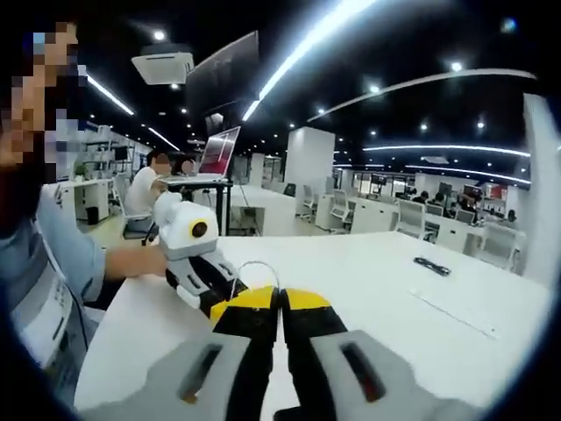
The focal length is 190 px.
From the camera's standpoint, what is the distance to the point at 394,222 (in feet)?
7.777

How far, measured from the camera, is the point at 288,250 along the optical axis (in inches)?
22.70

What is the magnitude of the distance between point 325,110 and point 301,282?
4.560 m

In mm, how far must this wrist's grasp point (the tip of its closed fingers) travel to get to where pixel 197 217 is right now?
153

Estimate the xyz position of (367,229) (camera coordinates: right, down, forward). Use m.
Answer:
(1.456, 0.330, 2.813)

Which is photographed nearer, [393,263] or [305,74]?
[393,263]

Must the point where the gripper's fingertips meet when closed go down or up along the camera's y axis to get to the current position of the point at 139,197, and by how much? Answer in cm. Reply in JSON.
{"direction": "up", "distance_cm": 16.5}

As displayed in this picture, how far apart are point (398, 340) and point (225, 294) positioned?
269 millimetres

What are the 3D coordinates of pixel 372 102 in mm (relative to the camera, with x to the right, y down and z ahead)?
(1981, -2278, 3094)

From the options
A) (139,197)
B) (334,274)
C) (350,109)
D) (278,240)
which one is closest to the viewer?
(334,274)

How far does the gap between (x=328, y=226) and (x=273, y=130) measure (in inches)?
134.46

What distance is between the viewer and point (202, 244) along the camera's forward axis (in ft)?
0.756

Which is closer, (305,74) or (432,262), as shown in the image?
(432,262)

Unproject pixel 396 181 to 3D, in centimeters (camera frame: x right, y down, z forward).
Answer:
(368.5, -89.2, 496.3)

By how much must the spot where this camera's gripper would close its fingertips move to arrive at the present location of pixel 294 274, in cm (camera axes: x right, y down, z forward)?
(2.5, 9.8, 29.3)

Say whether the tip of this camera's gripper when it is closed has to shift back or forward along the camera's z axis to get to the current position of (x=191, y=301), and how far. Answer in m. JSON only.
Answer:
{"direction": "forward", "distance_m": 0.050}

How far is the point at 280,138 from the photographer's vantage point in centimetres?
539.3

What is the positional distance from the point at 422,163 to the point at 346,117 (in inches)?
112.83

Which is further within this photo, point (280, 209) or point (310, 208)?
point (310, 208)

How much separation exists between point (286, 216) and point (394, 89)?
3.025 m

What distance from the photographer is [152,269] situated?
0.925 ft

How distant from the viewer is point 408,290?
333 mm

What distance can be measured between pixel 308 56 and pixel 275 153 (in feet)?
11.208

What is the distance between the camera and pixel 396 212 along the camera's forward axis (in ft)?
7.769

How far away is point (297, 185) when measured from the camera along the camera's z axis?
4.914m

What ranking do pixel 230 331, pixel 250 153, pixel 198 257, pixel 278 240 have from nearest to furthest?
pixel 230 331 → pixel 198 257 → pixel 278 240 → pixel 250 153

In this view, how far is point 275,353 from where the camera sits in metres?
0.184
